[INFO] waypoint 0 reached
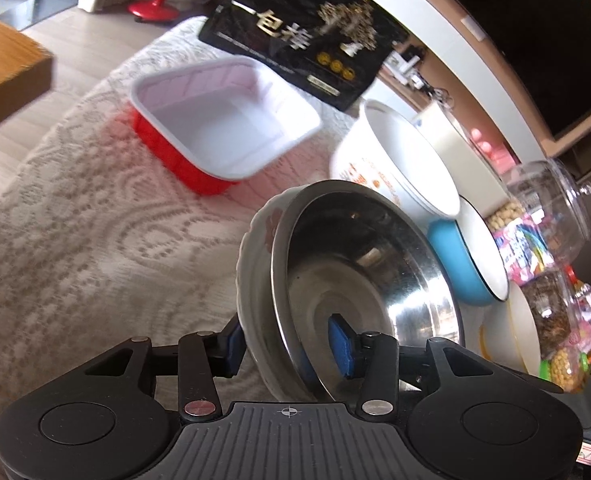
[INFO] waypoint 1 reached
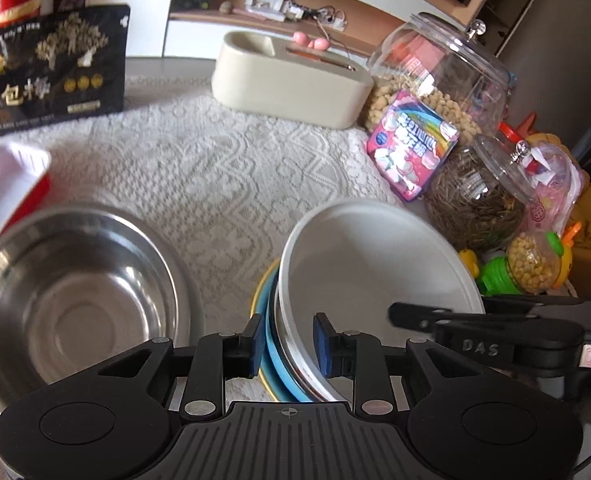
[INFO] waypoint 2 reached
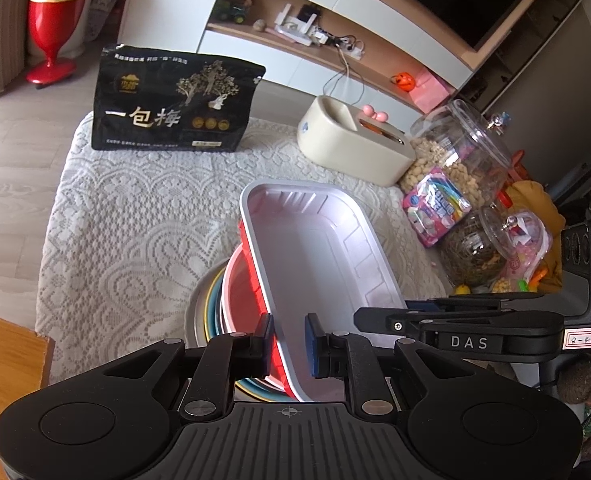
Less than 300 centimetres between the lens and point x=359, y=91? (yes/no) Yes
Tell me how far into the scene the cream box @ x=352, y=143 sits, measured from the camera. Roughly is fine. 53 centimetres
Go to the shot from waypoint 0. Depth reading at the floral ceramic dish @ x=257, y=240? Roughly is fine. 13 centimetres
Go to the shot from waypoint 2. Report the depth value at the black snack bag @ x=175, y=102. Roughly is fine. 36 centimetres
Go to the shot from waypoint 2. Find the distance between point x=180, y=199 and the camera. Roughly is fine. 39 centimetres
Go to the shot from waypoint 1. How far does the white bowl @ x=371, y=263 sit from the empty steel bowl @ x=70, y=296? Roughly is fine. 23 centimetres
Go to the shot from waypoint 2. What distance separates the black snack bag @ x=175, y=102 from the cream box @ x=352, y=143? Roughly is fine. 32 centimetres
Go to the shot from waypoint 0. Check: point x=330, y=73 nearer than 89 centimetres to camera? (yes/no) Yes
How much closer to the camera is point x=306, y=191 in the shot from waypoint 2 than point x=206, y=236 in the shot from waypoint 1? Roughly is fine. 4 centimetres
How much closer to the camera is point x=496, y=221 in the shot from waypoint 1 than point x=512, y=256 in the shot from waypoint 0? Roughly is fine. 13 centimetres
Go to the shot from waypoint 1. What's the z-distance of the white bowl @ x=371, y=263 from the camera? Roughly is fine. 18 centimetres
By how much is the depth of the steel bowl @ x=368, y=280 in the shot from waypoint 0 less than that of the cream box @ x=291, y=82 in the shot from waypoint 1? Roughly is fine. 18 centimetres
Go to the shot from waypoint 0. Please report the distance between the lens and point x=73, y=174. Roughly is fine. 15 centimetres
